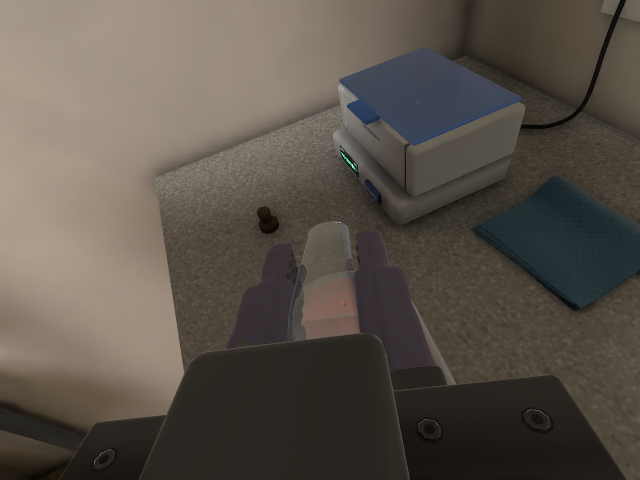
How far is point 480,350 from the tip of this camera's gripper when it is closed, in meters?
0.238

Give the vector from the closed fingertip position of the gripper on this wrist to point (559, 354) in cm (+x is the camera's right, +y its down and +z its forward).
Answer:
(20.6, 8.9, 15.4)

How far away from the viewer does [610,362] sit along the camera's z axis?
30.0 centimetres

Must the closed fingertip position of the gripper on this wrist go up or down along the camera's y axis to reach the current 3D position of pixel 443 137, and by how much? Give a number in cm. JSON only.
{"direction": "up", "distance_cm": 11.7}

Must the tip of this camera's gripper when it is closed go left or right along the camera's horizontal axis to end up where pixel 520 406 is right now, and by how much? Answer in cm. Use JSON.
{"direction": "right", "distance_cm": 3.1}

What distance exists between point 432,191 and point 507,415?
0.378 m

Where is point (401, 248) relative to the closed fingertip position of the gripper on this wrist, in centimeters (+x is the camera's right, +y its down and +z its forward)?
(9.1, -0.1, 25.8)

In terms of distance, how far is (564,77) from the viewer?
1.712 feet

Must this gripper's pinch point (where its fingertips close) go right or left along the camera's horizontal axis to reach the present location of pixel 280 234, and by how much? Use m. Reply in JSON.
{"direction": "left", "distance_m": 0.055}

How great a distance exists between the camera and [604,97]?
481 millimetres

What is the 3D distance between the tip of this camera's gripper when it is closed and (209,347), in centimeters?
27.1

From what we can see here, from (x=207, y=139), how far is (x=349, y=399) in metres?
0.624

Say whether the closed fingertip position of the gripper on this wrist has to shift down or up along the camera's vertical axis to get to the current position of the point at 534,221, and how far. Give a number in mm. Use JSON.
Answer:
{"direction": "up", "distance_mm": 32}

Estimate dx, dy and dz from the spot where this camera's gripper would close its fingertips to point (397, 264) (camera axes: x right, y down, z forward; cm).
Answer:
(8.4, 1.7, 24.5)

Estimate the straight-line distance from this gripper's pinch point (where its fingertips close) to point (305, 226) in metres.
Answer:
0.311

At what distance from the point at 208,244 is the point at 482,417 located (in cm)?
45.3

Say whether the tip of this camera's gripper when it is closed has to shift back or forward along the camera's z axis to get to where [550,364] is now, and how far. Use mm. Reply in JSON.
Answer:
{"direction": "forward", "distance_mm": 150}

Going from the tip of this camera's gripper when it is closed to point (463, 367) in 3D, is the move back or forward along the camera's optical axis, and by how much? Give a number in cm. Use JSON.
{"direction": "forward", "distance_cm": 16.1}

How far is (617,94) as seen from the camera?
18.29 inches

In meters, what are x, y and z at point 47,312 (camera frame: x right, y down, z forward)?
(-0.546, 0.145, 0.714)
